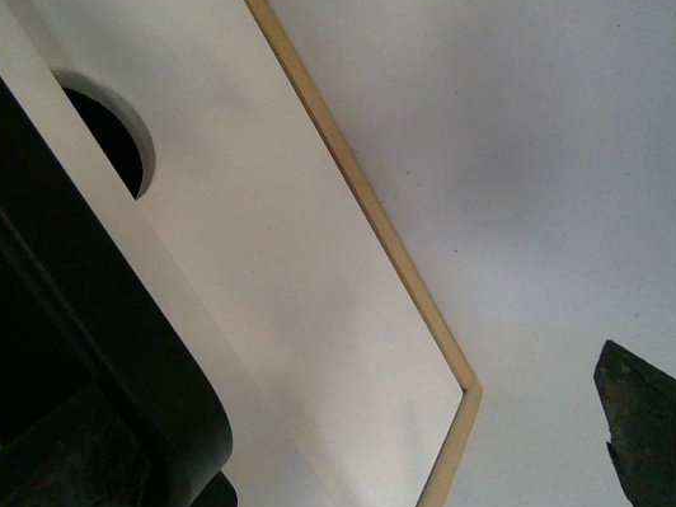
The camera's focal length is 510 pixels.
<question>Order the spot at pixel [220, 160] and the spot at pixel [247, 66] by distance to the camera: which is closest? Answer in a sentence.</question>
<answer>Of the two, the spot at pixel [220, 160] and the spot at pixel [247, 66], the one nearest the camera is the spot at pixel [220, 160].</answer>
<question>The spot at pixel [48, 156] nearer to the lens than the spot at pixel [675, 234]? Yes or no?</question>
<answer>Yes</answer>
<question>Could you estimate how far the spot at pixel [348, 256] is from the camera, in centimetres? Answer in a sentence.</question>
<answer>The scene depth at the spot at pixel [348, 256] is 20.5 centimeters.</answer>
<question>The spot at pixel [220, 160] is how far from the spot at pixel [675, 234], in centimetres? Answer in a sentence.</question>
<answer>The real-world distance between the spot at pixel [675, 234] and the spot at pixel [220, 160] is approximately 16.4 centimeters.</answer>
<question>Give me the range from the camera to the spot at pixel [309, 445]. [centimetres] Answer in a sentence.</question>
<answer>In this image, the depth of the spot at pixel [309, 445] is roughly 15.3 centimeters.</answer>
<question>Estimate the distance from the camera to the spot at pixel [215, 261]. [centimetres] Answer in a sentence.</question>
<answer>In this image, the depth of the spot at pixel [215, 261] is roughly 15.1 centimeters.</answer>
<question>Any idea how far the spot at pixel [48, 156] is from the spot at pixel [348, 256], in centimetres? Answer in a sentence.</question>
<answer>The spot at pixel [48, 156] and the spot at pixel [348, 256] sit about 13.2 centimeters from each other.</answer>
